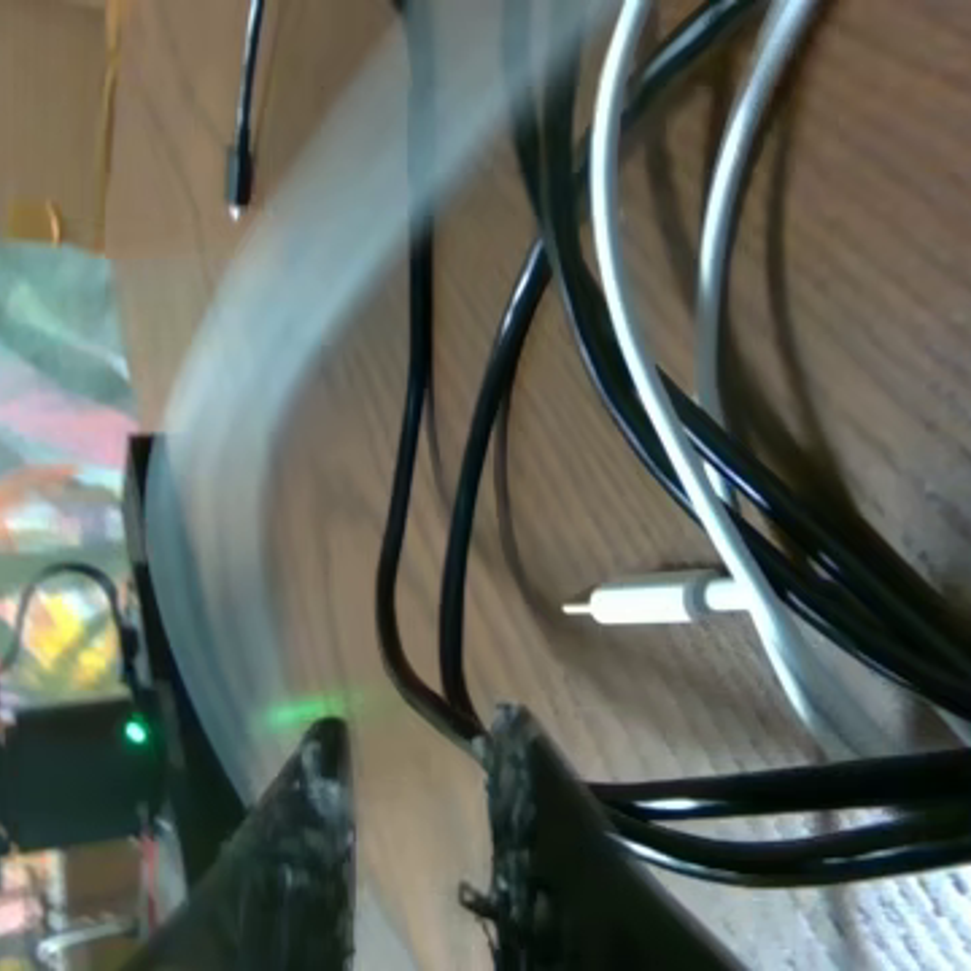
Quick check: fingertips to the white connector, along the approach axis, how far? (Unit: centimeters) Return JSON. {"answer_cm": 3.9}
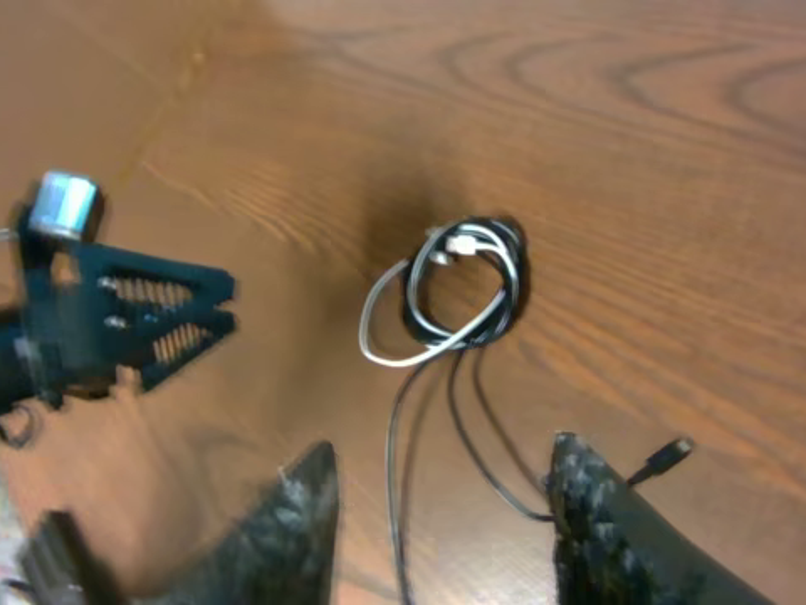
Quick check: fingertips to the black plug, along the approach axis, how far? (Unit: centimeters) Return JSON. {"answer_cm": 18.9}
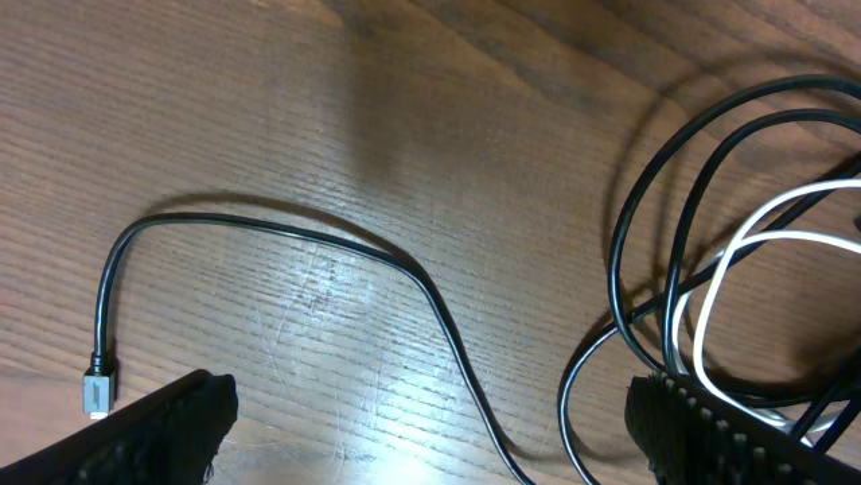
Quick check: fingertips to the plug, along the approach axis, how far? (Unit: centimeters) Return JSON. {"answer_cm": 7.6}
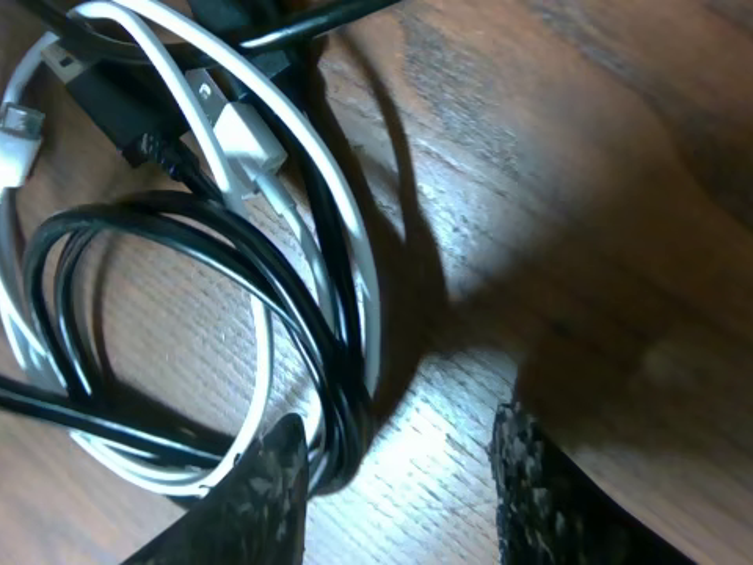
Quick check: fingertips to the white connector at (13, 140), along the approach axis, how far? (Unit: centimeters) Return JSON. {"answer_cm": 5.3}
